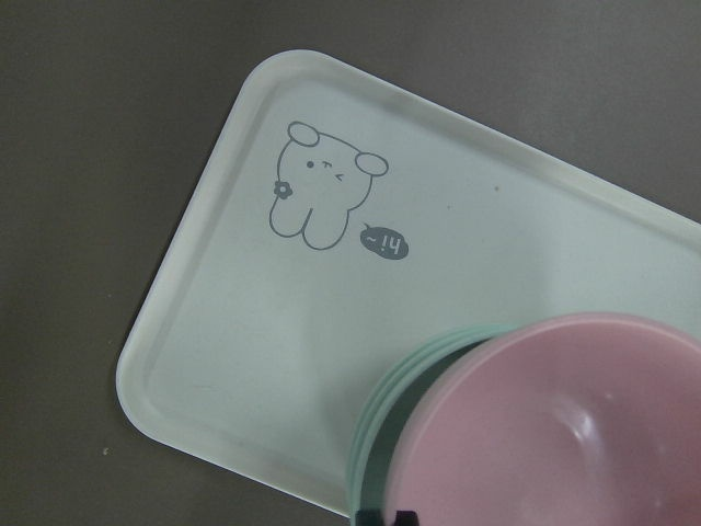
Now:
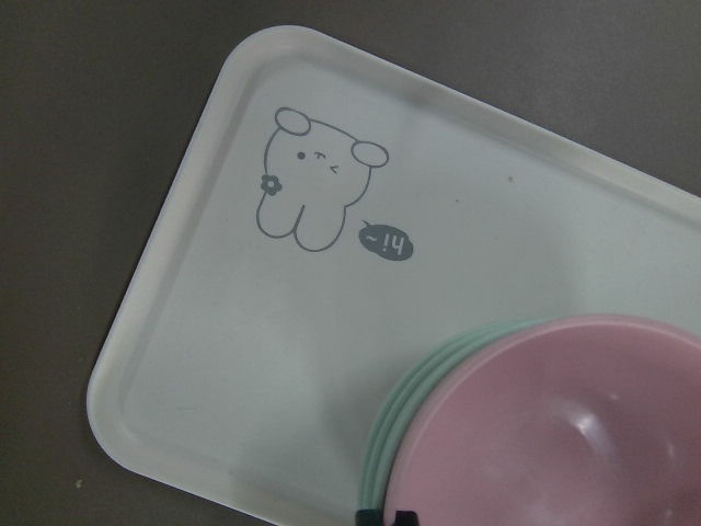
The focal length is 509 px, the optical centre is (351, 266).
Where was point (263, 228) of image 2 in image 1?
[275, 228]
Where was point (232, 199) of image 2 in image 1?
[248, 202]
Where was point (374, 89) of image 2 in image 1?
[376, 106]
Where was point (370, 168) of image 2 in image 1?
[372, 176]
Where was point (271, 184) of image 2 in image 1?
[282, 189]
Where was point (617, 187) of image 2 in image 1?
[593, 199]
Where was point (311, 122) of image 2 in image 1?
[320, 135]
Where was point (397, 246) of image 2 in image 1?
[394, 246]
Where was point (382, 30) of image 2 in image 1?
[385, 54]
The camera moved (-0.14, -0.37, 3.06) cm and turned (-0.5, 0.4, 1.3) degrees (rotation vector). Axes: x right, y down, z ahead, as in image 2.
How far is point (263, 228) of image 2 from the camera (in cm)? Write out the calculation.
Same point in image 1: (275, 228)
Lens distortion: small
With the camera's turn undone = (275, 228) rotated by (0.5, -0.4, -1.3) degrees = (270, 225)
Disparity in x = 270 - 263 = 7 px, too small to triangulate
Depth by eye ~ 24.7 cm
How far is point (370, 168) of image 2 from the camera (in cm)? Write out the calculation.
Same point in image 1: (372, 176)
Lens distortion: small
With the camera's turn undone = (372, 176) rotated by (0.5, -0.4, -1.3) degrees = (366, 171)
Disparity in x = 366 - 370 = -4 px, too small to triangulate
Depth by eye ~ 25.3 cm
